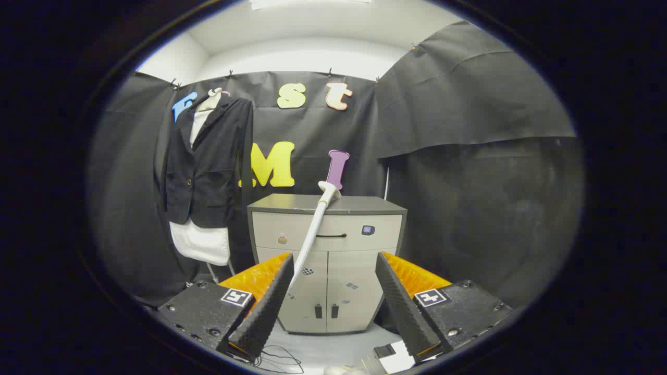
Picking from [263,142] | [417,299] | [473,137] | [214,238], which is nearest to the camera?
[417,299]

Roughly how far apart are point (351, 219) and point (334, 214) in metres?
0.054

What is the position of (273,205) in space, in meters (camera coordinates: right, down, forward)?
(-0.199, 0.054, 0.491)

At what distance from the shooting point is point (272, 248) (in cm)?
48.1

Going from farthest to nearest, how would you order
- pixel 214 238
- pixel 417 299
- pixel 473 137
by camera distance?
pixel 214 238 > pixel 473 137 > pixel 417 299

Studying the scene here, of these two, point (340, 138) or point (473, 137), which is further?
point (340, 138)

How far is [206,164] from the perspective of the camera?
484mm

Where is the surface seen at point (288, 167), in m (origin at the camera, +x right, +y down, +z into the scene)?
(-0.308, -0.166, 1.010)

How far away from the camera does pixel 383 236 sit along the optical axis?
1.681 feet

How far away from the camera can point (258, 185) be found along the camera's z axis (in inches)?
38.24

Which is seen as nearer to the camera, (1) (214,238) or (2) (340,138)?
(1) (214,238)

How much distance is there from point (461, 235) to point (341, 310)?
0.613 metres

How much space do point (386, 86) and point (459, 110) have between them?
0.666 meters

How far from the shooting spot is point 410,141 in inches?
26.39

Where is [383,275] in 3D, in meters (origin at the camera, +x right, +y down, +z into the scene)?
(0.038, 0.081, 0.119)

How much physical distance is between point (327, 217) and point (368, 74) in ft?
3.991

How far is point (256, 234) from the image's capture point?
472mm

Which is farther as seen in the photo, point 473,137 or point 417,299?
point 473,137

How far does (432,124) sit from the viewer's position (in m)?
0.508

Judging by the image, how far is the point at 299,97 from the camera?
99.1 cm

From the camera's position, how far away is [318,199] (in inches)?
26.17

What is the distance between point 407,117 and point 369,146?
40.3cm

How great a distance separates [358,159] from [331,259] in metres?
0.778
